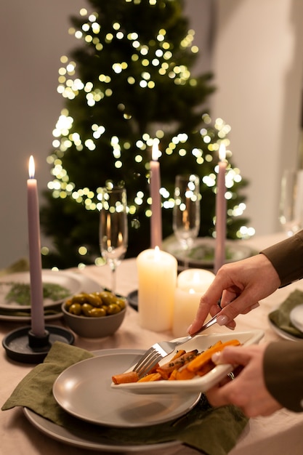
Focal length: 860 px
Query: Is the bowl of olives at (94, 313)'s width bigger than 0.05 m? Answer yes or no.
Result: yes
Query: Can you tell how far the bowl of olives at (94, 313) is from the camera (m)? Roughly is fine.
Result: 1.4 m
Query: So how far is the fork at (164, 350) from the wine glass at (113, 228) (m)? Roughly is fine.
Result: 0.3 m
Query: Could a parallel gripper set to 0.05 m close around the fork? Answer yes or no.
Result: yes
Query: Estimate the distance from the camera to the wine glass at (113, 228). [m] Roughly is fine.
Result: 1.5 m
